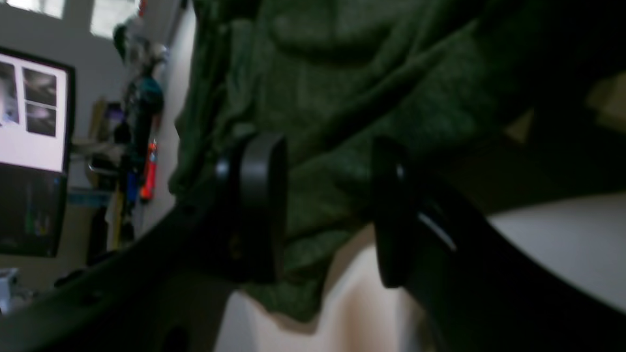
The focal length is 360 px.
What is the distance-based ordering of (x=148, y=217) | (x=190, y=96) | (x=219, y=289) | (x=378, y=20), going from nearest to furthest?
1. (x=219, y=289)
2. (x=378, y=20)
3. (x=190, y=96)
4. (x=148, y=217)

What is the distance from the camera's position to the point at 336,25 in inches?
7.53

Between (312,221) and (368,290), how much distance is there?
4.2 centimetres

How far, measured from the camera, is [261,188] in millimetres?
86

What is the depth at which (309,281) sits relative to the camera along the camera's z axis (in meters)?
0.20

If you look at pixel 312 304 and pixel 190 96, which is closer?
pixel 312 304

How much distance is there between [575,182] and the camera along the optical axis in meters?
0.10

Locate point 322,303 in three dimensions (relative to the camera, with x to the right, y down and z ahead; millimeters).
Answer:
(5, 68, 193)

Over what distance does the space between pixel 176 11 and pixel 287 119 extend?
66.3 cm

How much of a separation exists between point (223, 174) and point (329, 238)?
0.325 feet

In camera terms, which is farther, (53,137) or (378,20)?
(53,137)

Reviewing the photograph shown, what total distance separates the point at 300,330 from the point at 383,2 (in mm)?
181

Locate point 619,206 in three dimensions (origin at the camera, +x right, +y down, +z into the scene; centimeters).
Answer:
(8.0, 0.8, 9.0)

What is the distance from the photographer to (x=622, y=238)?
89 mm

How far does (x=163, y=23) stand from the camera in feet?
2.61

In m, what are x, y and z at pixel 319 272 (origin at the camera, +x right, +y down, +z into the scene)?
(0.004, 0.051, 0.190)

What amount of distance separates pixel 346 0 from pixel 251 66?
0.14 meters

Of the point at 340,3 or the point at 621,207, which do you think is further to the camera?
the point at 340,3

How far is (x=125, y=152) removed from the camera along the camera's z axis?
0.83 m

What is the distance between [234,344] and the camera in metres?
0.28

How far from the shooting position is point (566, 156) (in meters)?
0.10

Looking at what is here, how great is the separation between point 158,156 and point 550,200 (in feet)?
2.46

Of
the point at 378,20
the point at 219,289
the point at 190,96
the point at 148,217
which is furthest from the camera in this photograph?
the point at 148,217
